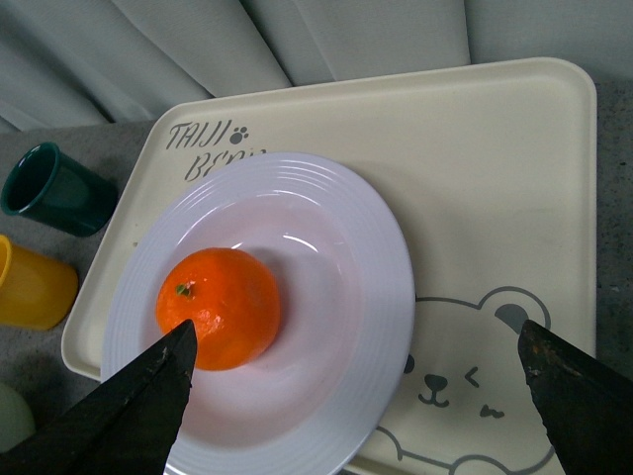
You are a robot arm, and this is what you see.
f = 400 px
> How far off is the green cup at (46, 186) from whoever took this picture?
~345 mm
